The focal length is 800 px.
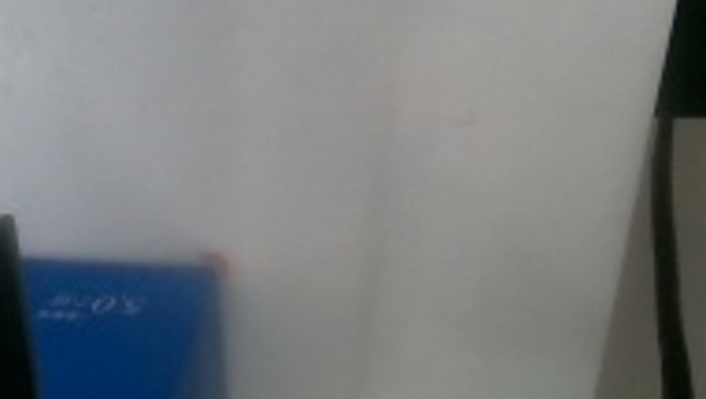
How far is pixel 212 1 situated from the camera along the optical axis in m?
0.248

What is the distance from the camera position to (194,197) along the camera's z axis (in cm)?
27.7

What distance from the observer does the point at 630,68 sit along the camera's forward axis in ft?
0.836

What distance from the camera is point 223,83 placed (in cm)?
25.9

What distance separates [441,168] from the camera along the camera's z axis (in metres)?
0.270

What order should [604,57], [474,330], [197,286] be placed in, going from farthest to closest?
1. [474,330]
2. [197,286]
3. [604,57]

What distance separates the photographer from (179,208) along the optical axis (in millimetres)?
279

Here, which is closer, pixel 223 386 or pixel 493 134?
pixel 493 134

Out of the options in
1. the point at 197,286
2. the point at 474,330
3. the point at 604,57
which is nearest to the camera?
the point at 604,57

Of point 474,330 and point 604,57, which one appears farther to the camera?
point 474,330

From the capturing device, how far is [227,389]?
31.3 centimetres

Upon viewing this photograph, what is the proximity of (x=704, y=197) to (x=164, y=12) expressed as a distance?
2.818 feet

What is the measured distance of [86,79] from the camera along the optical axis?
260mm

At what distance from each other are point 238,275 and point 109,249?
47mm

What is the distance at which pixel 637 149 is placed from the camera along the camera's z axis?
0.267 m

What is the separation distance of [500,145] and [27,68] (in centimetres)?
15.7

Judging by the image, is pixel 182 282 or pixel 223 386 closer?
pixel 182 282

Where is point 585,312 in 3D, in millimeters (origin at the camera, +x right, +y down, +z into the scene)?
(85, 41, 294)

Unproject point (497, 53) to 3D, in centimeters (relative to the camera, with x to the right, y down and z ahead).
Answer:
(4.5, -4.6, 25.4)

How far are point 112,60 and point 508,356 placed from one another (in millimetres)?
177

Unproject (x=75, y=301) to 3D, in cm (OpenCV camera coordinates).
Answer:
(-9.2, 3.4, 26.2)

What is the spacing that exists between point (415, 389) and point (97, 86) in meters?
0.163

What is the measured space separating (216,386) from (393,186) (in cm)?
9.8
